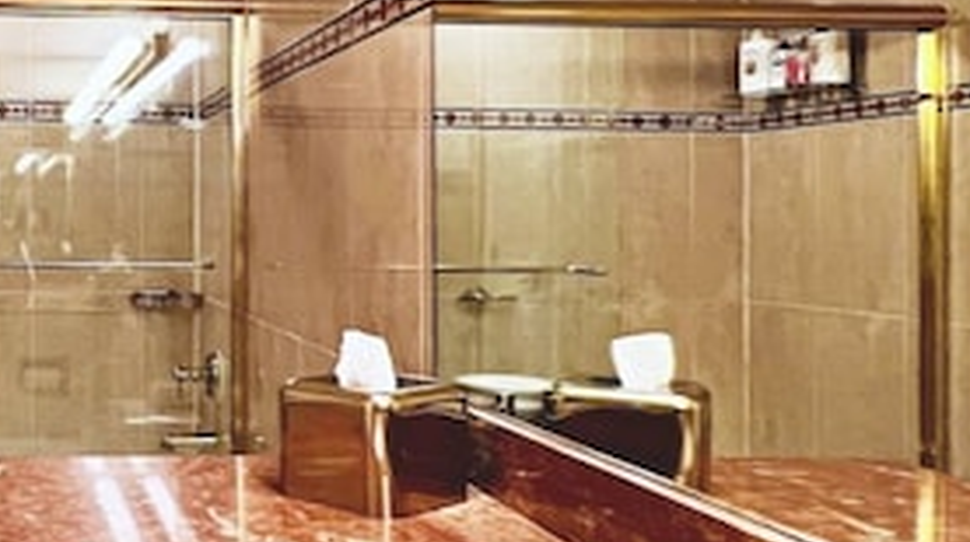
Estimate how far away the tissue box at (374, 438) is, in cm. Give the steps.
Endpoints: (277, 446), (473, 446)
True size ≈ 24.8 cm
Size in pixels = 473 - 277 = 196 px
Focal length ≈ 1250 px
Depth = focal length · true size / size in pixels = 1250 · 24.8 / 196 = 158.2 cm
